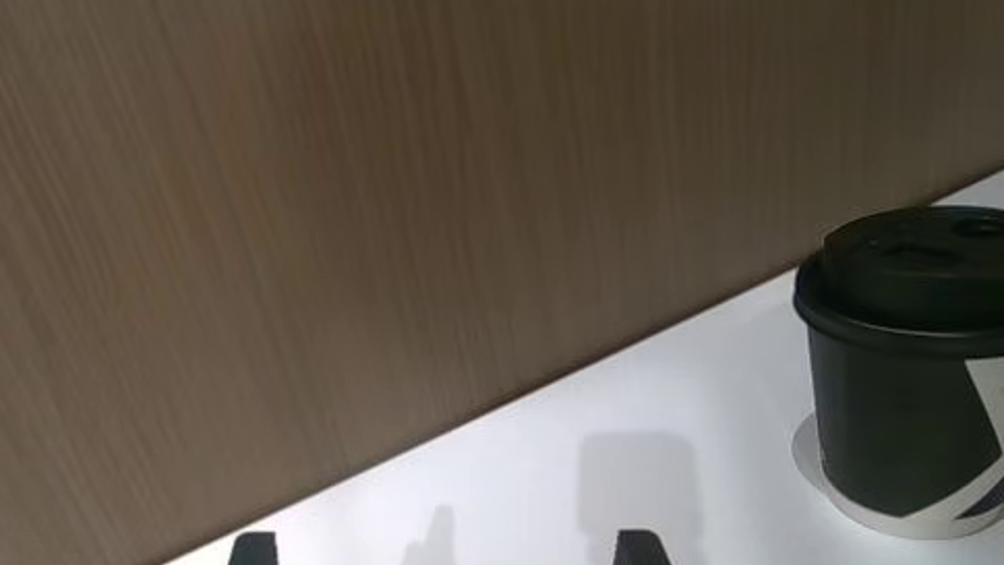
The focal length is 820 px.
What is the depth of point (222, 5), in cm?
31.0
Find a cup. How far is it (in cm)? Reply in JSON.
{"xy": [940, 313], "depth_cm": 24.8}
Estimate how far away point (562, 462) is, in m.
0.381
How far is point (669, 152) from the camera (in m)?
0.436
